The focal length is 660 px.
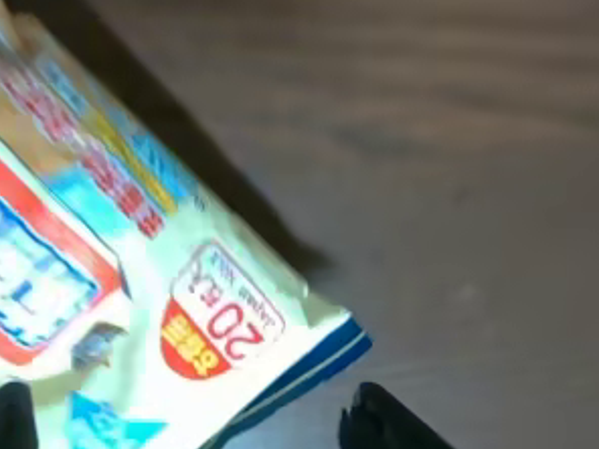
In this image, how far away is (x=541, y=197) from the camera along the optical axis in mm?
261

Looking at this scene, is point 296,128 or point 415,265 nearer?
point 296,128

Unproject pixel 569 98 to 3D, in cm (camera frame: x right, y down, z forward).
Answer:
(9.6, -4.7, 25.7)

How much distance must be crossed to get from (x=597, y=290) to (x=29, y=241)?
214mm

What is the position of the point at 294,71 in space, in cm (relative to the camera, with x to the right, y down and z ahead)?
(-0.2, -5.2, 22.5)

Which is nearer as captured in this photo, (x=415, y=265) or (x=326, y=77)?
(x=326, y=77)

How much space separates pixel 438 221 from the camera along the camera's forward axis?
0.250 meters

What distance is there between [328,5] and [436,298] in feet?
0.371

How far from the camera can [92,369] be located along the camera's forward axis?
179 mm

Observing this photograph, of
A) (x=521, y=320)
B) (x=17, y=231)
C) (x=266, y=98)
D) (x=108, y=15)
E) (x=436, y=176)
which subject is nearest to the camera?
(x=17, y=231)

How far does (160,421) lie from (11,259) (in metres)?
0.063

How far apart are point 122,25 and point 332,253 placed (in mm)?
108

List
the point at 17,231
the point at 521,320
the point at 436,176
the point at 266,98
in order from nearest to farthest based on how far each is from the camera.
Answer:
the point at 17,231 < the point at 266,98 < the point at 436,176 < the point at 521,320

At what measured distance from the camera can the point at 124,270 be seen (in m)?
0.177

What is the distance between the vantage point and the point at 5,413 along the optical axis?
8.1 centimetres

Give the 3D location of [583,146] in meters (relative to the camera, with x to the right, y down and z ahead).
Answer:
(0.103, -0.029, 0.262)

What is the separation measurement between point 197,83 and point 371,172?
0.069m

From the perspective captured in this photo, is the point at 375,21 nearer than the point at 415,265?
Yes

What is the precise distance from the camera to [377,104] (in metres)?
0.236

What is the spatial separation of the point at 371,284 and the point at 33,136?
133mm

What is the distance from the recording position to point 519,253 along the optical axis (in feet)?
0.861

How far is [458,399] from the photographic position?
0.266 metres

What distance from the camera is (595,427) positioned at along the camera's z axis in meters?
0.286
